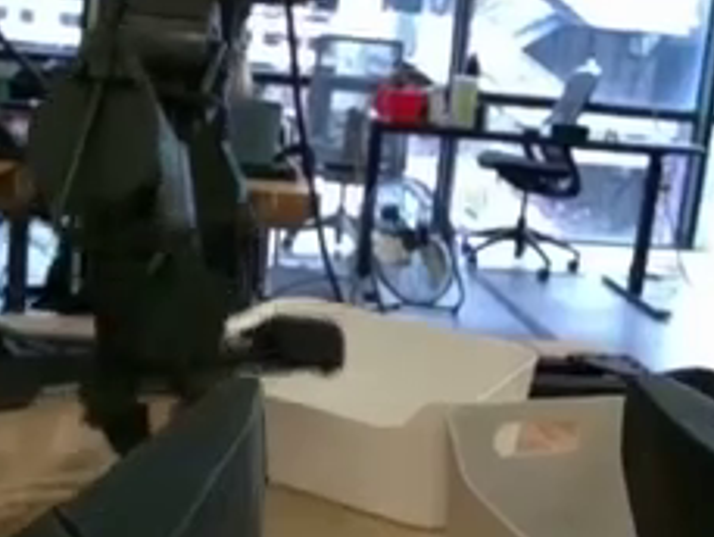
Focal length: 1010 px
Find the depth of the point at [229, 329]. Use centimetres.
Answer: Close to 52.5 centimetres.
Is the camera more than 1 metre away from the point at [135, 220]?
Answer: no
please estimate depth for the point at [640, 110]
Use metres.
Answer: The camera is 4.669 metres from the point at [640, 110].
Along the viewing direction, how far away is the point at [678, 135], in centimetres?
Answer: Its depth is about 469.8 centimetres.
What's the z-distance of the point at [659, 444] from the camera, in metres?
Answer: The point at [659, 444] sits about 0.096 metres away.
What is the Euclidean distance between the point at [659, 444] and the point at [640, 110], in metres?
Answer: Looks like 4.811 metres.
